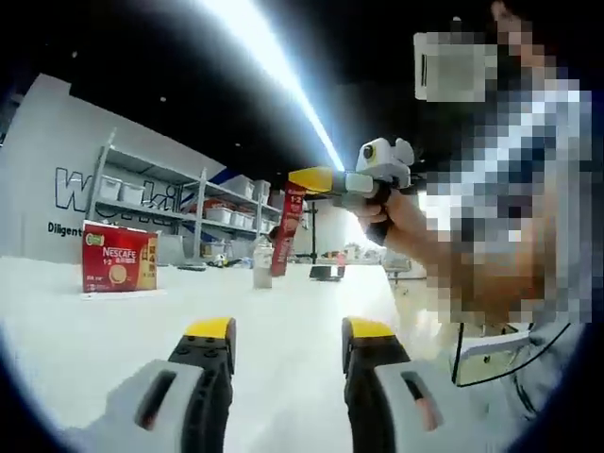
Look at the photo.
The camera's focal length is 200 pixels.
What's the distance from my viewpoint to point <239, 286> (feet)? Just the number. 2.3
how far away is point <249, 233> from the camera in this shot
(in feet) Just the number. 12.7
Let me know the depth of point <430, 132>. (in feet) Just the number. 7.7
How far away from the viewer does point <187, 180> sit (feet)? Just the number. 8.2
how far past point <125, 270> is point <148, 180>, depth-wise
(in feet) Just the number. 6.1
